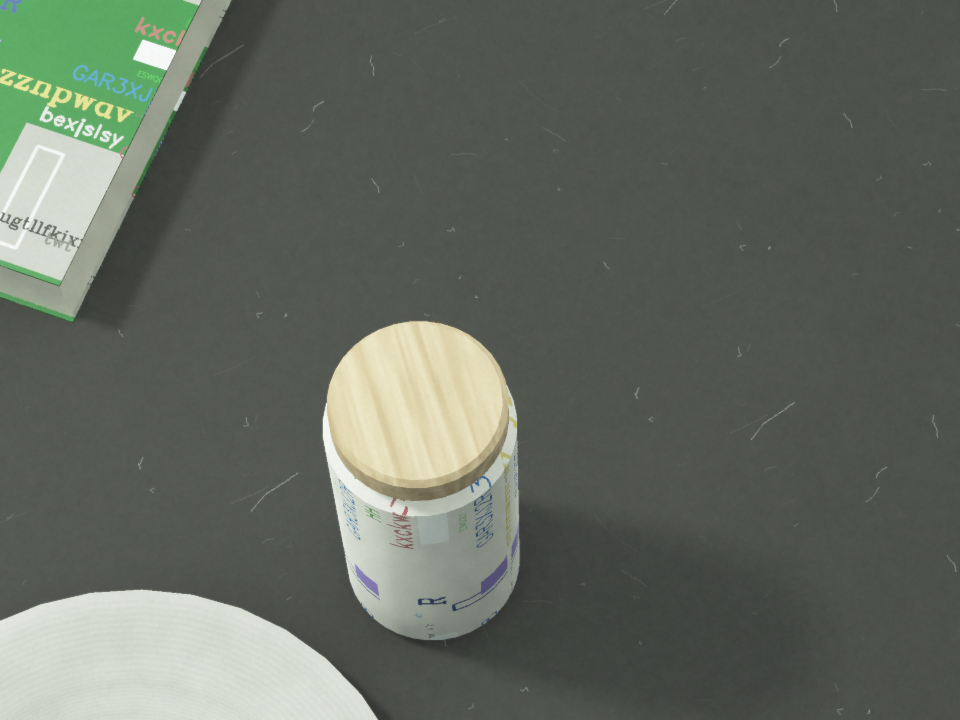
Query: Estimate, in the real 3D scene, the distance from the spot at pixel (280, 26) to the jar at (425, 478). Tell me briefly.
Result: roughly 0.310 m
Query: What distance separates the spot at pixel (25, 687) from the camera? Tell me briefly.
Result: 0.972 m, roughly.
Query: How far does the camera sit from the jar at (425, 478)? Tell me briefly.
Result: Approximately 0.853 m.
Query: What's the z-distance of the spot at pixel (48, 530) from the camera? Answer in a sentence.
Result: The camera is 1.010 m from the spot at pixel (48, 530).
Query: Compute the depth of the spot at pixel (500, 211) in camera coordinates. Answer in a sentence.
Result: The spot at pixel (500, 211) sits about 1.062 m away.
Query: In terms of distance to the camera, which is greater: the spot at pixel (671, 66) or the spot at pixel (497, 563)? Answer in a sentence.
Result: The spot at pixel (671, 66) sits farther back.
